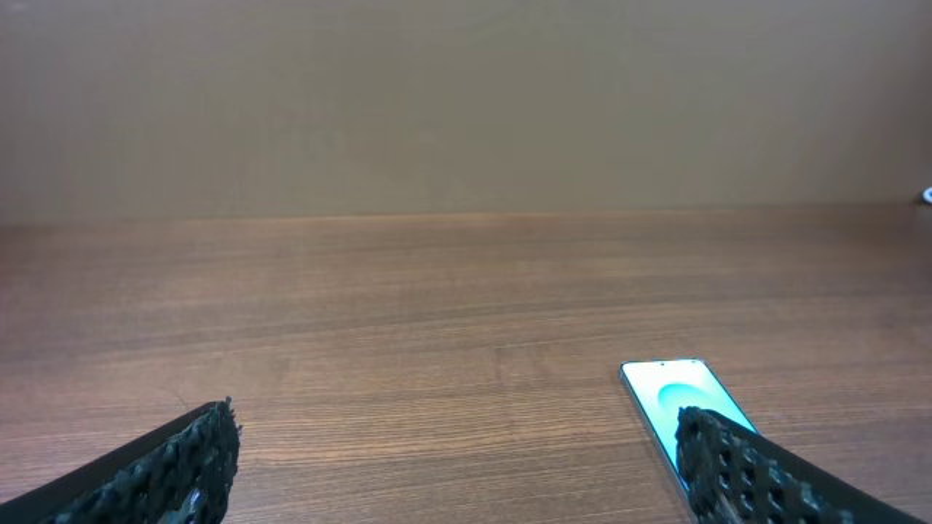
How far forward until the jaws are level with the phone @ <672, 384> (cm)?
19.9 centimeters forward.
Camera view: the phone @ <672, 384> left or right of the gripper?
Right, that's it.
